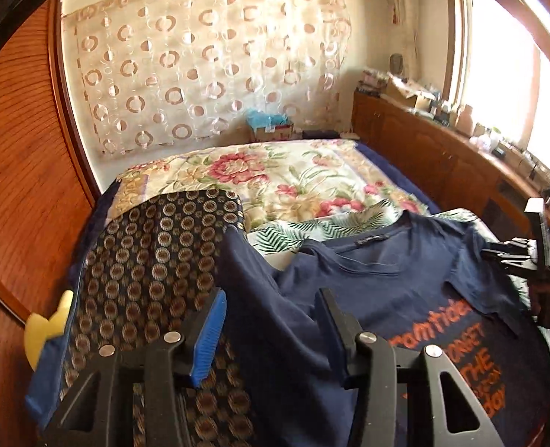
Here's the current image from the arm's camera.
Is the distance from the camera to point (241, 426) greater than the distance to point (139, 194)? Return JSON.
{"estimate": false}

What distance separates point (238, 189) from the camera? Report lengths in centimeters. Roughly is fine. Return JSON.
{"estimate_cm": 90}

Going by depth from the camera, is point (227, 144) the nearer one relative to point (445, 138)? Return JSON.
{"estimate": false}

